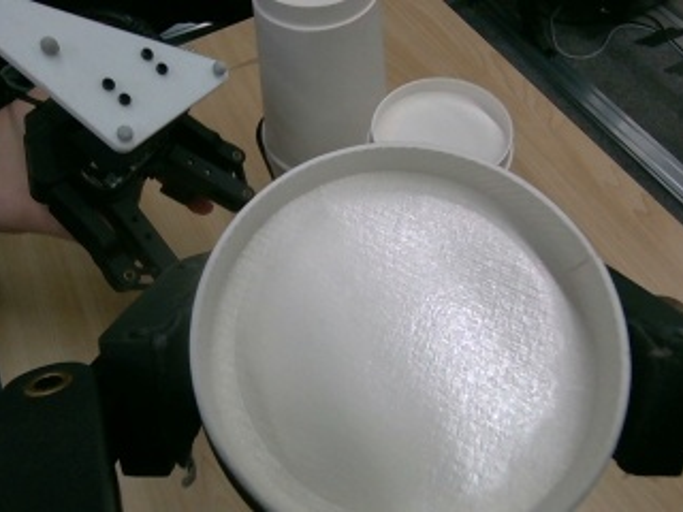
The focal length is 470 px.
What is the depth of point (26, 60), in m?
0.152
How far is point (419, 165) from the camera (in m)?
0.085
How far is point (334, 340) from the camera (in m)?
0.075
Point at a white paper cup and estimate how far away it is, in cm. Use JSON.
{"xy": [319, 37], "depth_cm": 22.8}
